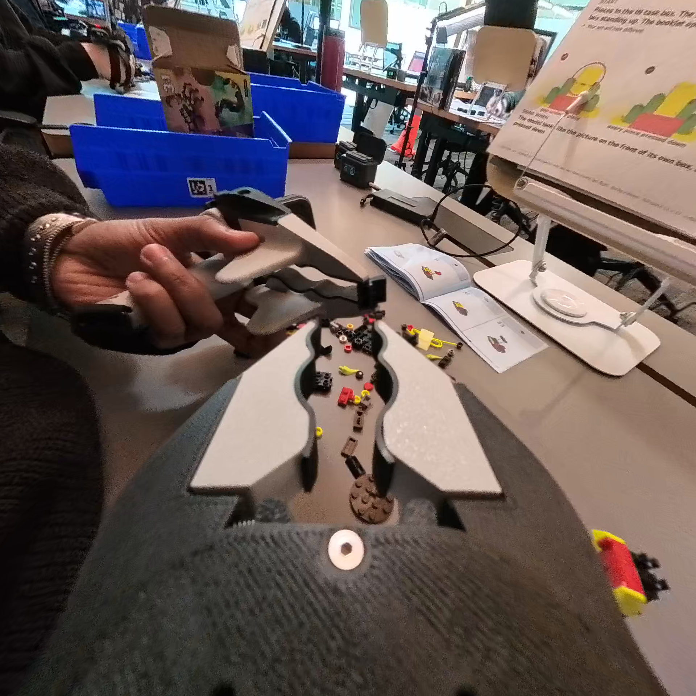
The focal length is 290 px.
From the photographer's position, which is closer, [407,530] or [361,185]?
[407,530]

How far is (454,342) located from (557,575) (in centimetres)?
30.9

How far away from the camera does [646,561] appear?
12.4 cm

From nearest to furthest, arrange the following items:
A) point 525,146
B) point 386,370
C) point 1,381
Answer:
point 386,370 < point 1,381 < point 525,146

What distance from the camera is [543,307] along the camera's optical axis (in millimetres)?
408

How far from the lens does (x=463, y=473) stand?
0.067 metres

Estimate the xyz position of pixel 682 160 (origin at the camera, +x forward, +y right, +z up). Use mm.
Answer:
(254, 291, 163)

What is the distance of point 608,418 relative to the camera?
29.5 centimetres

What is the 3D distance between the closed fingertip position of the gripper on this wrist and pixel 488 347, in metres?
0.254

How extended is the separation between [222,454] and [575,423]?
0.334 m

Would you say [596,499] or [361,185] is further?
[361,185]

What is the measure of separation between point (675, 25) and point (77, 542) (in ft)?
1.966

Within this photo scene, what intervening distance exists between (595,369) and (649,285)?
2300 millimetres

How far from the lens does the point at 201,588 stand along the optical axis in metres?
0.045

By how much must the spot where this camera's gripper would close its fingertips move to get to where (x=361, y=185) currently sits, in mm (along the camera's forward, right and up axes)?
(497, 31, 348)

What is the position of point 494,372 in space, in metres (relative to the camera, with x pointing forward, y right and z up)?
(0.319, 0.160, -0.027)

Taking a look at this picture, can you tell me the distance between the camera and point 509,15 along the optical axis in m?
1.390

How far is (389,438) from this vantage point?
7.5 cm

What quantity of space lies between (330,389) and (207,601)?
22.4 centimetres

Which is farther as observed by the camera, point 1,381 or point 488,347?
point 488,347

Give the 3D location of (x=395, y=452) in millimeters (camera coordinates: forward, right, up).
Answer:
(71, 12, -25)

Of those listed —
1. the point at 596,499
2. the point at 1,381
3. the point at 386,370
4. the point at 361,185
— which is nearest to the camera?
the point at 386,370

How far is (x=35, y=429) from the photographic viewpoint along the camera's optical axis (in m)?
0.167

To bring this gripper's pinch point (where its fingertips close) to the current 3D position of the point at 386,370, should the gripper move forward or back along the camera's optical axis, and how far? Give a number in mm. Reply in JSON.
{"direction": "back", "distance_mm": 52}

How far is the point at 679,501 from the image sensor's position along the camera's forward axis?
0.243 m

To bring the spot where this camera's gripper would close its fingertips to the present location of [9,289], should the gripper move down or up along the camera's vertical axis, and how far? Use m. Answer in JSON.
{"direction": "up", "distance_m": 0.025}

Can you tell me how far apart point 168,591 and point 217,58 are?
69.4 centimetres
